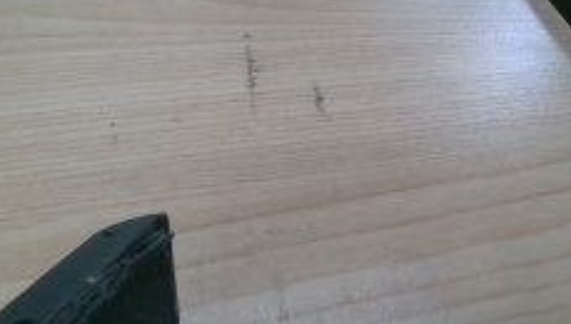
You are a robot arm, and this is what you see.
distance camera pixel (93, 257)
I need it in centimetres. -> 8cm.
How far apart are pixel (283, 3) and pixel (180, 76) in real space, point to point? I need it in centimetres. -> 5cm.
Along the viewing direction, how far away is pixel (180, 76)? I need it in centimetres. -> 19cm.
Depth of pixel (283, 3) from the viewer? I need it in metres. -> 0.22m.
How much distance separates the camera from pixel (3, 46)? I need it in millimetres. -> 204mm.
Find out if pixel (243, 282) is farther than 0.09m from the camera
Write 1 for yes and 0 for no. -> 1
